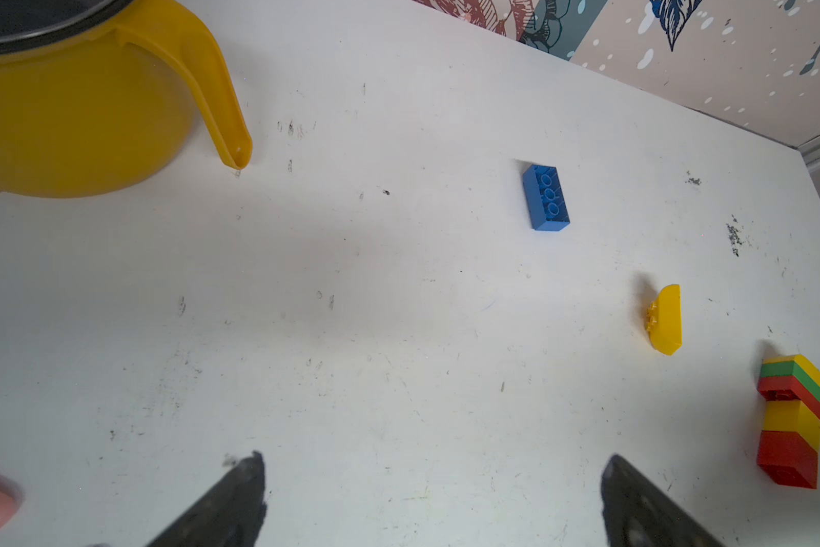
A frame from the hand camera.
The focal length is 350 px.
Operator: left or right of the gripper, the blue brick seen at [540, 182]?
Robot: right
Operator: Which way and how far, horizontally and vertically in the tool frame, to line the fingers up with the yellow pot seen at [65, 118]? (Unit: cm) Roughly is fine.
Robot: left by 19 and up by 8
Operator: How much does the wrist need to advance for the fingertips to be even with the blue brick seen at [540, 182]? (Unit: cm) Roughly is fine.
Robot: 30
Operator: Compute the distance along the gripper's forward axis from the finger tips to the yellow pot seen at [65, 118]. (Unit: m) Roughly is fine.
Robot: 0.13
